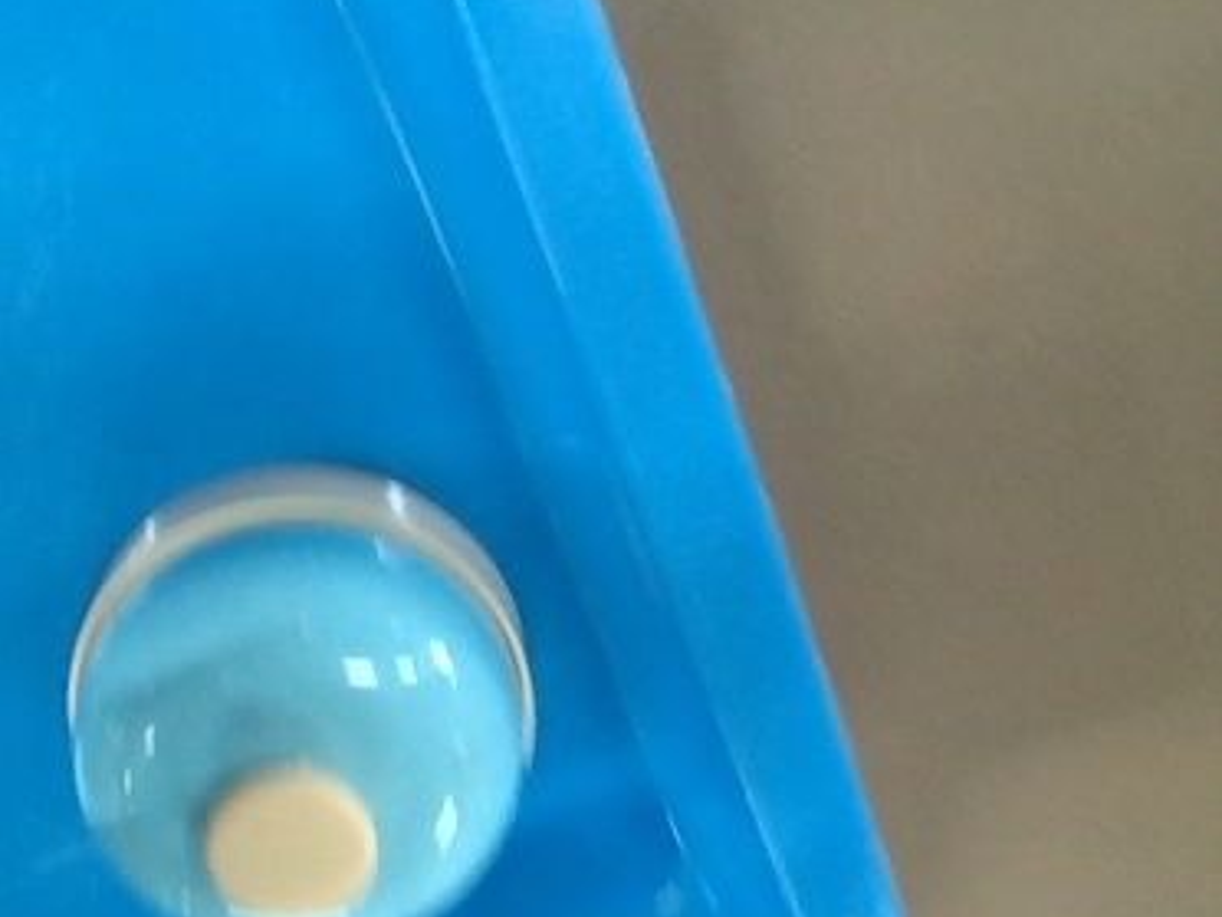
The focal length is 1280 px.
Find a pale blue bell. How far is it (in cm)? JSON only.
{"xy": [300, 714], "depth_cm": 14.7}
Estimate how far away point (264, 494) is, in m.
0.169
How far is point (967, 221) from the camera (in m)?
0.168
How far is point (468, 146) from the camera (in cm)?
14.4
